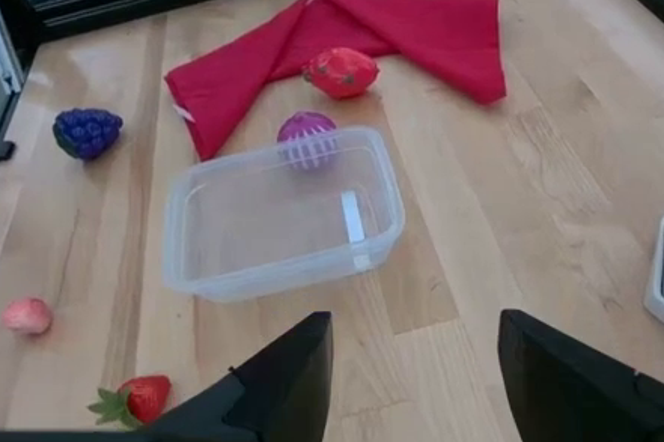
If the photo were flipped upside down, which of the purple-and-white striped ball or the red fruit at column 341, row 71 would end up nearer the bottom edge?
=> the red fruit
Were the photo printed and hung upside down on a wall, which of the red strawberry at column 133, row 405 or the purple-and-white striped ball would be seen nearer the ceiling?
=> the red strawberry
After mirroring the image horizontally, which of the two has the smaller x coordinate, the purple-and-white striped ball or the red strawberry at column 133, row 405?
=> the purple-and-white striped ball
If the red strawberry at column 133, row 405 tows the red fruit at column 341, row 71 behind it, which way is the pair heading in the image, right or left?
=> left
Which would a lidar pulse from the camera bounce back from later: the red strawberry at column 133, row 405 or the red fruit at column 341, row 71?
=> the red fruit
Turn the image a quarter turn counterclockwise. Which of the red strawberry at column 133, row 405 or the red fruit at column 341, row 71 would then be further right?
=> the red strawberry
